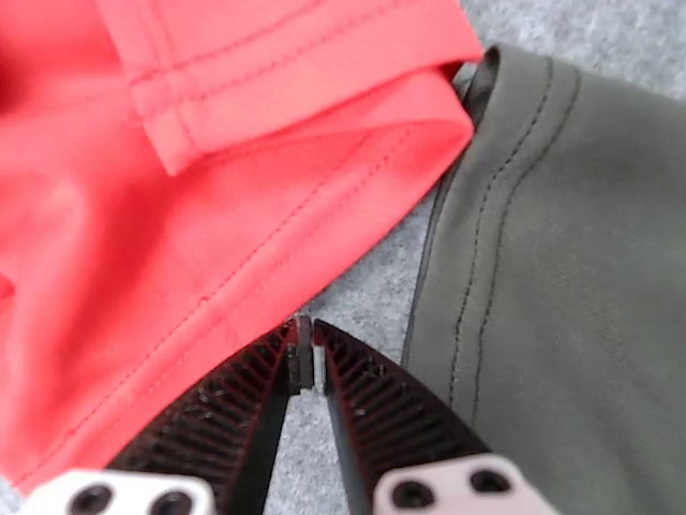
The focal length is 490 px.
Q1. At what distance from the camera does the olive shirt at 558,268 appear, in centimetres? Number only.
A1. 12.6

Q2. At what distance from the camera does the surface at 206,456 appear, in centimetres? Number only.
A2. 8.1

Q3. At what distance from the camera does the surface at 348,352 appear, in centimetres? Number only.
A3. 10.9

Q4. At what distance from the camera does the surface at 49,387 appear, in centimetres? Number only.
A4. 12.3

